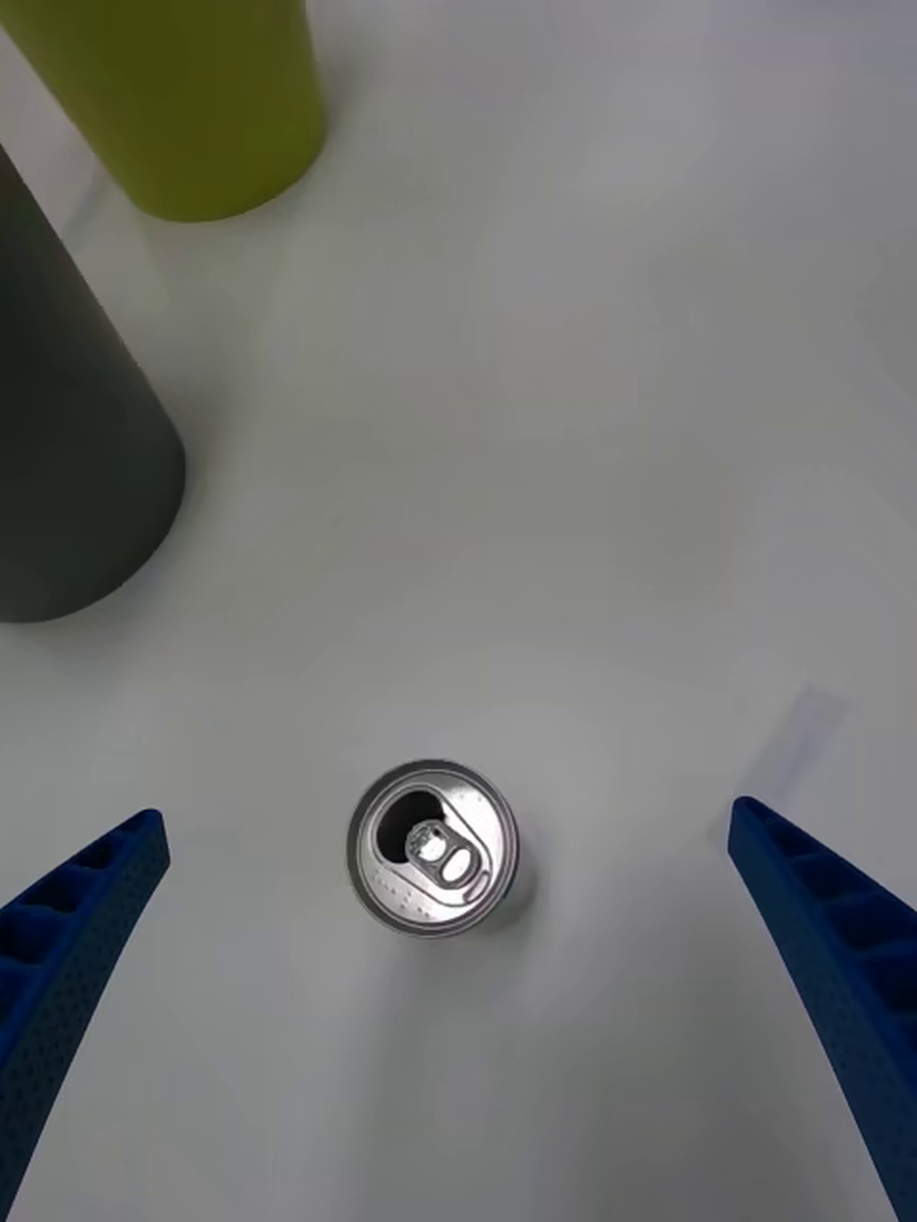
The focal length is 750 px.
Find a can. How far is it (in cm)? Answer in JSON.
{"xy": [421, 846], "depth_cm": 22.7}
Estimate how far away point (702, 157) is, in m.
0.461
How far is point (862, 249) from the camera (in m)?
0.417
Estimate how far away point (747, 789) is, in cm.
31.8
